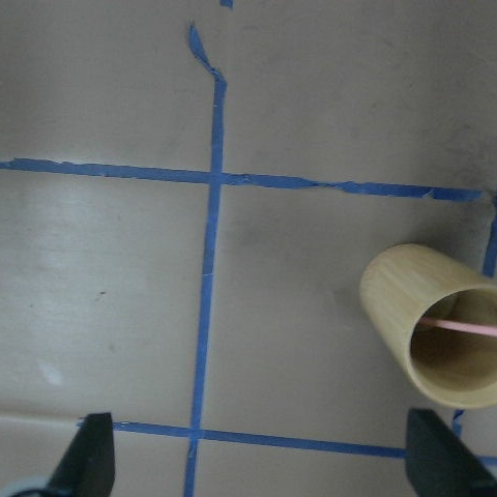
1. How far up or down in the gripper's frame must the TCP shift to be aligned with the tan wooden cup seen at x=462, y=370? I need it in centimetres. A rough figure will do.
4 down
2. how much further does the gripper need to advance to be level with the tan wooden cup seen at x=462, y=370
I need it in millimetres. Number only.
169
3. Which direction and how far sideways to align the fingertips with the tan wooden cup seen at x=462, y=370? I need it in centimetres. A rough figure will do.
15 to the right
